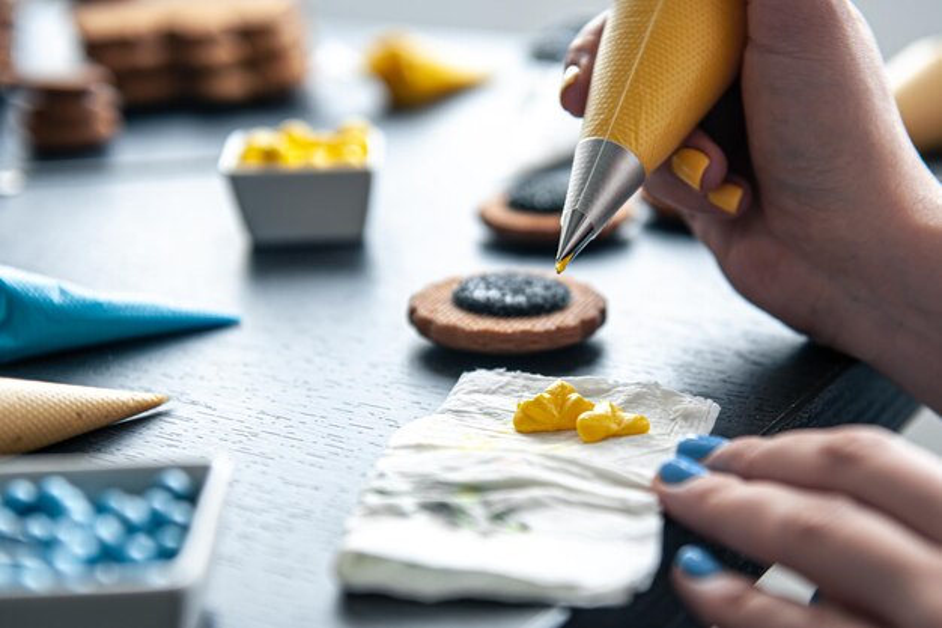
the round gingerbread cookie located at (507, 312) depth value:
54.7 cm.
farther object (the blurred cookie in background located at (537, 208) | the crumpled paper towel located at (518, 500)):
The blurred cookie in background.
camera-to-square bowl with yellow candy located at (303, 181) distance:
63.4 cm.
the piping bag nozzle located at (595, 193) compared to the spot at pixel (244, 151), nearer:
The piping bag nozzle located at (595, 193).
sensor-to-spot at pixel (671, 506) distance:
44.7 cm.
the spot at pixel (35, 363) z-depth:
54.4 cm.
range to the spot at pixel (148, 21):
86.0 cm.
